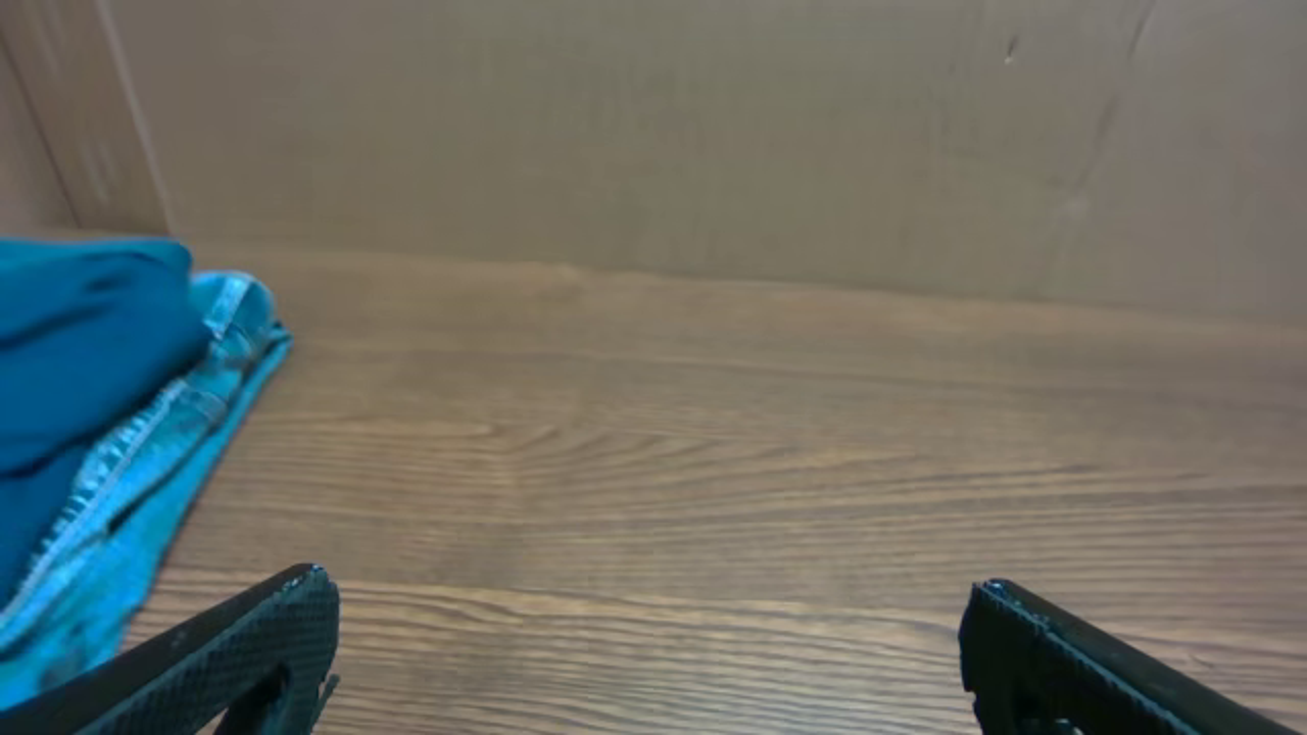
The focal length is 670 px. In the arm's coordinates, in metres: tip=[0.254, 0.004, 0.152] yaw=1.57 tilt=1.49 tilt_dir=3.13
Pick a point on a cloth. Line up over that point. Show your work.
Cloth: pixel (152, 460)
Going straight down, the gripper lands: below the picture
Offset right in the picture: about -0.227 m
Offset up in the picture: about 0.181 m
Picture right, in the arm's axes = (cos(yaw), sin(yaw)) = (cos(1.57), sin(1.57)) = (0.001, 1.000)
Picture up, in the arm's axes = (-sin(yaw), cos(yaw)) = (-1.000, 0.001)
Move = offset right * picture right + offset up * picture up = -0.227 * (0.001, 1.000) + 0.181 * (-1.000, 0.001) = (-0.181, -0.227) m
Goal = tip + move = (0.254, 0.004) + (-0.181, -0.227) = (0.073, -0.223) m
Length of the move = sqrt((-0.181)^2 + (-0.227)^2) = 0.290 m
Lined up before moving (within 0.02 m)? 0.290 >= 0.02, so no
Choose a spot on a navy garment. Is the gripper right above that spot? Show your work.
Navy garment: pixel (103, 325)
Going straight down, the gripper lands: below the picture
Offset right in the picture: about -0.261 m
Offset up in the picture: about 0.220 m
Picture right, in the arm's axes = (cos(yaw), sin(yaw)) = (cos(1.57), sin(1.57)) = (0.001, 1.000)
Picture up, in the arm's axes = (-sin(yaw), cos(yaw)) = (-1.000, 0.001)
Move = offset right * picture right + offset up * picture up = -0.261 * (0.001, 1.000) + 0.220 * (-1.000, 0.001) = (-0.220, -0.261) m
Goal = tip + move = (0.254, 0.004) + (-0.220, -0.261) = (0.034, -0.257) m
Length of the move = sqrt((-0.220)^2 + (-0.261)^2) = 0.341 m
Lined up (within 0.02 m)? 0.341 >= 0.02, so no
